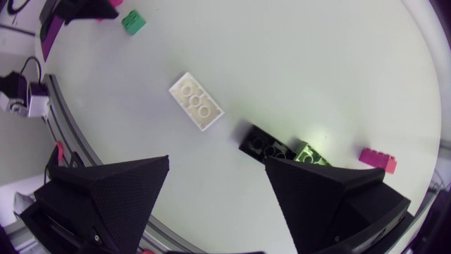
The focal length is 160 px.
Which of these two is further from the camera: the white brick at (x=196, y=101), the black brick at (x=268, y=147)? white brick
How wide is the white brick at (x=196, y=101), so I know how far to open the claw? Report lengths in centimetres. 4
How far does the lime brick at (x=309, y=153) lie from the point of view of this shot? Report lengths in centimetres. 17
